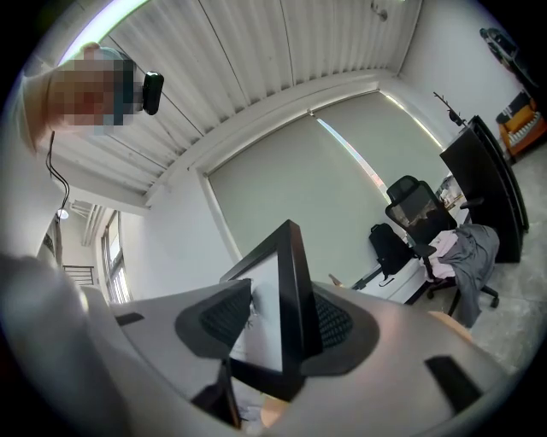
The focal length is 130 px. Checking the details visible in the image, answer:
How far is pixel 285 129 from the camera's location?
163.0 centimetres

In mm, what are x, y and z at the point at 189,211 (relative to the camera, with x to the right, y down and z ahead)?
(-1053, -89, 1423)

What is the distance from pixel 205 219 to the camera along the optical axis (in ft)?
4.407

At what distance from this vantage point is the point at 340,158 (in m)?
1.412

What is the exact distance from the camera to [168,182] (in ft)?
5.219

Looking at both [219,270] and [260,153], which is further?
[260,153]

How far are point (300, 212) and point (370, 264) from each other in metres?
0.955

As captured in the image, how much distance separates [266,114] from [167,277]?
2569mm

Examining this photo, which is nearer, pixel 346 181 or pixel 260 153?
pixel 346 181

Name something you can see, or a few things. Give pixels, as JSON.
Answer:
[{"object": "office chair", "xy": [414, 205]}]

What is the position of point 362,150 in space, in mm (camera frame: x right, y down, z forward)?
(1135, -879, 1371)

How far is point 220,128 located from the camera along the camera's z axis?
4.852 ft

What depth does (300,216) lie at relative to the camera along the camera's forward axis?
1381 millimetres

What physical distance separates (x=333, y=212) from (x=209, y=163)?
1724 millimetres

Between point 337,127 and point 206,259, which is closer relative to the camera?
point 206,259

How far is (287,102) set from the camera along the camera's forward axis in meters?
1.429

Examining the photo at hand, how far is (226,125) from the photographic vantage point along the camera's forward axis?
147.3 cm

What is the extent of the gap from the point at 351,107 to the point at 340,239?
6.844ft
